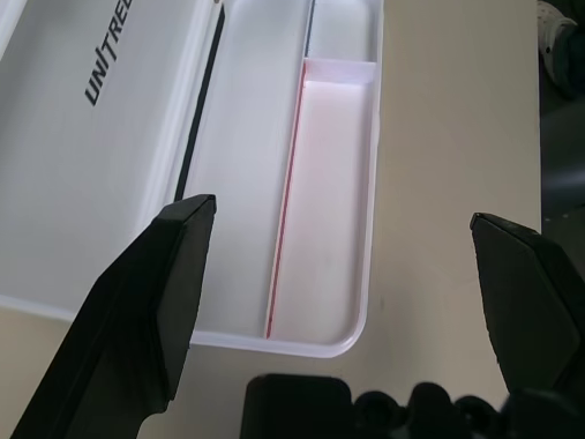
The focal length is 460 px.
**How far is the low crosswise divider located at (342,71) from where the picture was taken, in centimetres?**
22.4 centimetres.

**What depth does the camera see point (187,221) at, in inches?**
4.1 inches.

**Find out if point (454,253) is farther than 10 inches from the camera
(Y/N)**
N.

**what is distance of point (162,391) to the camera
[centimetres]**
9.2 centimetres.

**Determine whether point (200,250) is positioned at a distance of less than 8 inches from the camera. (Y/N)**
Y.

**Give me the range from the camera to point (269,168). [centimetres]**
21.2 centimetres.

